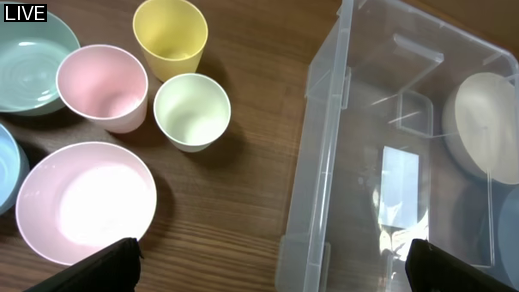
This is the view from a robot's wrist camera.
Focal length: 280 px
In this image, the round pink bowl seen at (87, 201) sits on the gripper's left.
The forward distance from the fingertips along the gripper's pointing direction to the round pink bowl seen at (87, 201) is 17.9 centimetres.
